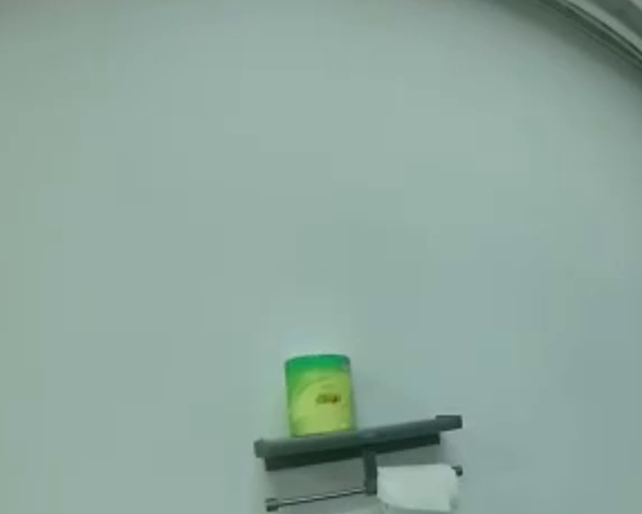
depth to point (490, 176) (centimetres) = 73.7
point (564, 86) depth (from camera) (centimetres) = 98.0
point (274, 445) distance from viewpoint (centimetres) = 39.3
viewer distance to point (355, 479) (centimetres) = 45.9
